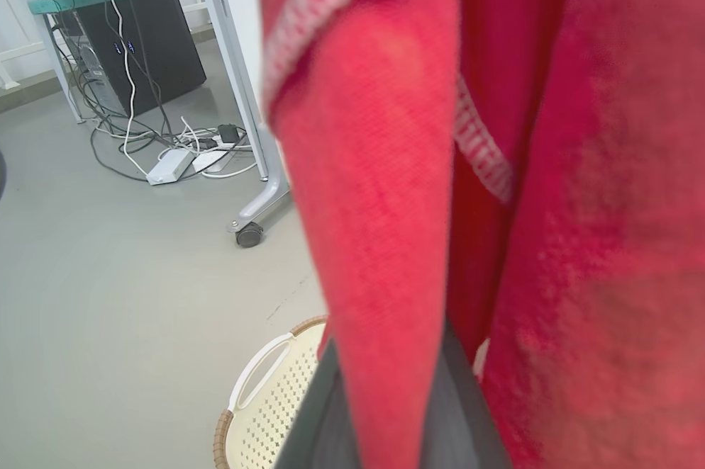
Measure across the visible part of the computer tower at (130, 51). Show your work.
True size ≈ 54.4 cm
Edge pixels: (78, 70), (189, 31)
Apparent size = √((189 − 78)² + (70 − 31)²) = 118 px
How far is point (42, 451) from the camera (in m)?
0.49
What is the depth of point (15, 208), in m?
1.02
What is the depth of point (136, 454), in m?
0.49
